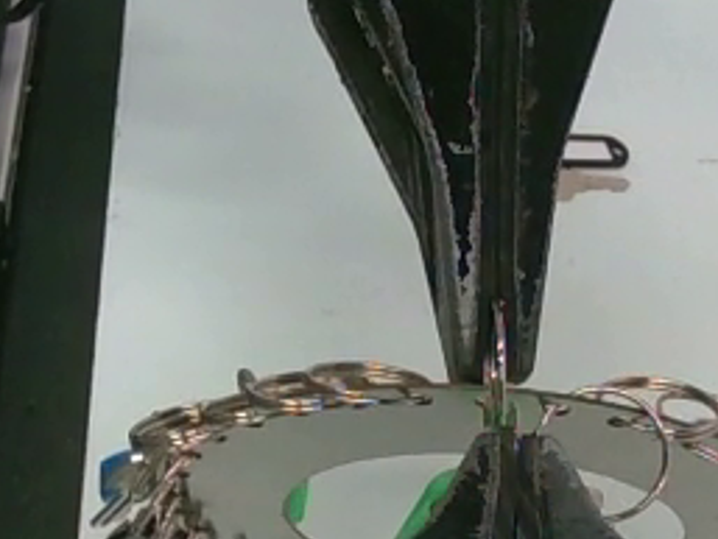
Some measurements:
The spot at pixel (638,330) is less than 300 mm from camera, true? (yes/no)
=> no
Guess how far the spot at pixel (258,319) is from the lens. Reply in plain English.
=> The range from the camera to the spot at pixel (258,319) is 480 mm.
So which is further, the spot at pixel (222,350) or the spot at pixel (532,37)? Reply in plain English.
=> In this photo, of the spot at pixel (222,350) and the spot at pixel (532,37), the more distant one is the spot at pixel (222,350).
